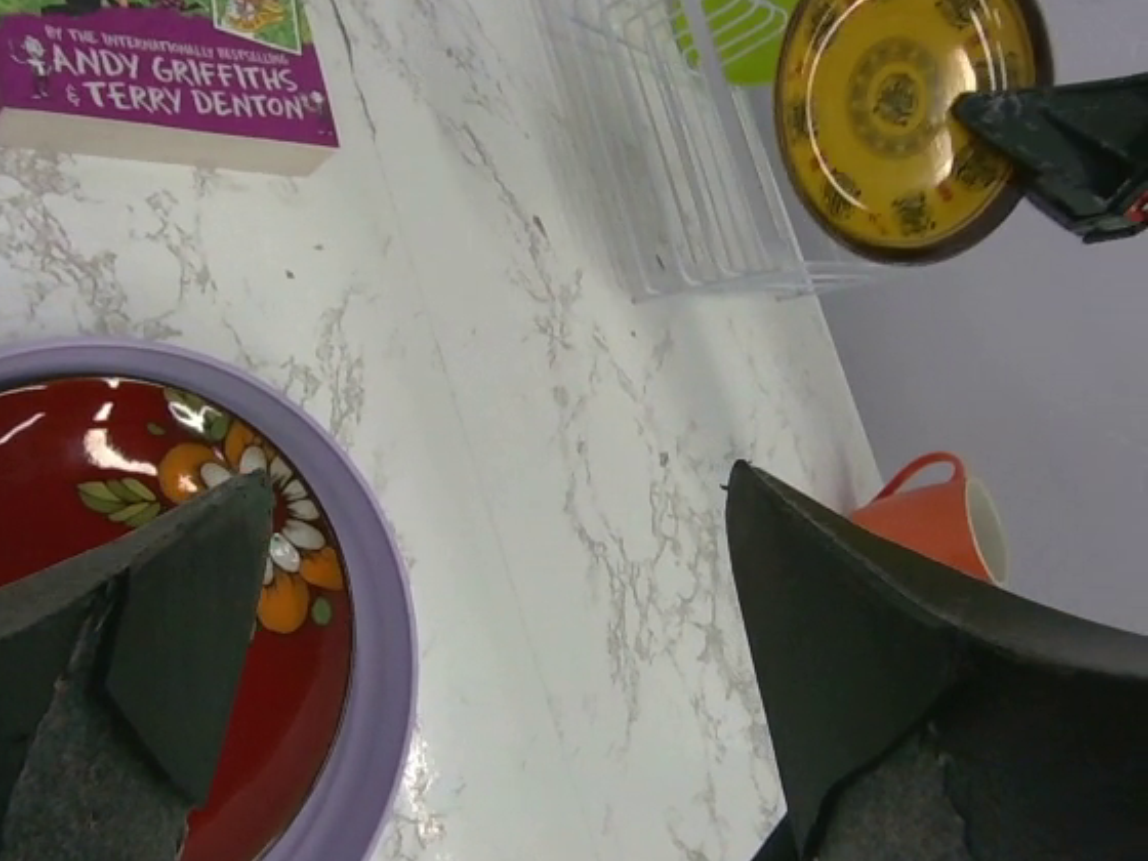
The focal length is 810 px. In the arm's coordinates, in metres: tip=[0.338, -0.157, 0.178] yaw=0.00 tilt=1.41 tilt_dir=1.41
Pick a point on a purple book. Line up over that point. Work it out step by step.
Purple book: at (144, 17)
Spot straight below the gripper: (149, 618)
Error right in the picture: about -0.056 m
Error up in the picture: about 0.205 m
Picture right, in the arm's axes = (cos(yaw), sin(yaw)) = (cos(0.00), sin(0.00)) = (1.000, 0.000)
Picture up, in the arm's axes = (-sin(yaw), cos(yaw)) = (0.000, 1.000)
Move = error right * picture right + error up * picture up = -0.056 * (1.000, 0.000) + 0.205 * (0.000, 1.000) = (-0.056, 0.205) m
New position = tip + move = (0.338, -0.157) + (-0.056, 0.205) = (0.282, 0.048) m
Length of the move = sqrt((-0.056)^2 + 0.205^2) = 0.213 m
Lined up already (within 0.02 m)? 0.213 >= 0.02, so no
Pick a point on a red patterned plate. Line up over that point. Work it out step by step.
Red patterned plate: at (21, 488)
Spot straight below the gripper: (149, 618)
Error right in the picture: about -0.050 m
Error up in the picture: about 0.028 m
Picture right, in the arm's axes = (cos(yaw), sin(yaw)) = (cos(0.00), sin(0.00)) = (1.000, 0.000)
Picture up, in the arm's axes = (-sin(yaw), cos(yaw)) = (0.000, 1.000)
Move = error right * picture right + error up * picture up = -0.050 * (1.000, 0.000) + 0.028 * (0.000, 1.000) = (-0.050, 0.028) m
New position = tip + move = (0.338, -0.157) + (-0.050, 0.028) = (0.288, -0.129) m
Length of the move = sqrt((-0.050)^2 + 0.028^2) = 0.057 m
Lined up already (within 0.02 m)? 0.057 >= 0.02, so no
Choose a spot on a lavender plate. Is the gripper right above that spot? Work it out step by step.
Lavender plate: at (374, 632)
Spot straight below the gripper: (149, 618)
Error right in the picture: about 0.077 m
Error up in the picture: about 0.002 m
Picture right, in the arm's axes = (cos(yaw), sin(yaw)) = (cos(0.00), sin(0.00)) = (1.000, 0.000)
Picture up, in the arm's axes = (-sin(yaw), cos(yaw)) = (0.000, 1.000)
Move = error right * picture right + error up * picture up = 0.077 * (1.000, 0.000) + 0.002 * (0.000, 1.000) = (0.077, 0.002) m
New position = tip + move = (0.338, -0.157) + (0.077, 0.002) = (0.415, -0.155) m
Length of the move = sqrt(0.077^2 + 0.002^2) = 0.077 m
Lined up (within 0.02 m)? 0.077 >= 0.02, so no
